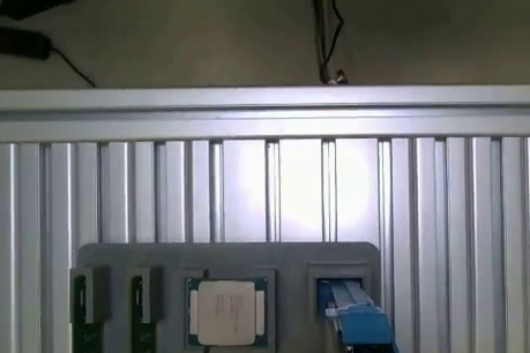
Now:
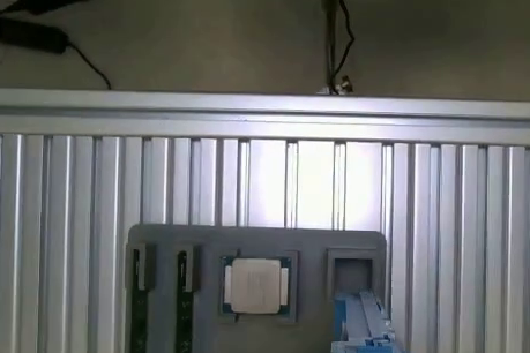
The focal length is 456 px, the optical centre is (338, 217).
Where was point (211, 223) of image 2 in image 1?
[181, 239]
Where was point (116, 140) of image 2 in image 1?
[67, 146]
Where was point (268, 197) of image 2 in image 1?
[247, 207]
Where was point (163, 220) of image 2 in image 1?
[125, 238]
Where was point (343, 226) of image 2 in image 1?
[335, 237]
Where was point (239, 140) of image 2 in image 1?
[210, 141]
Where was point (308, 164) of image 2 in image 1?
[292, 166]
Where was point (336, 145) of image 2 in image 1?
[324, 143]
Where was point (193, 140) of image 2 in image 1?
[157, 143]
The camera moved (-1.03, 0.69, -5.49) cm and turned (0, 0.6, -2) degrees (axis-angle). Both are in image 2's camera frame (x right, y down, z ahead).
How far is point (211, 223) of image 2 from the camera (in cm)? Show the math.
In image 1: (181, 239)
Lens distortion: small
With the camera's turn undone = (181, 239) rotated by (0, -0.6, 2) degrees = (175, 233)
Parallax in x = 175 - 211 = -36 px
Pixels from centre = 175 - 338 = -163 px
Depth = (focal length · move right - pixels from centre · move ahead) / parallax = (456 · (-1.03) - (-163) · (-5.49)) / (-36) = (-469.68 - 894.87) / (-36) = -1364.55 / (-36) = 37.9 cm
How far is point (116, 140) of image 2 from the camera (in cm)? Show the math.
In image 1: (67, 146)
Lens distortion: small
With the camera's turn undone = (67, 146) rotated by (0, -0.6, 2) degrees = (63, 136)
Parallax in x = 63 - 116 = -53 px
Pixels from centre = 63 - 338 = -275 px
Depth = (focal length · move right - pixels from centre · move ahead) / parallax = (456 · (-1.03) - (-275) · (-5.49)) / (-53) = (-469.68 - 1509.75) / (-53) = -1979.43 / (-53) = 37.3 cm
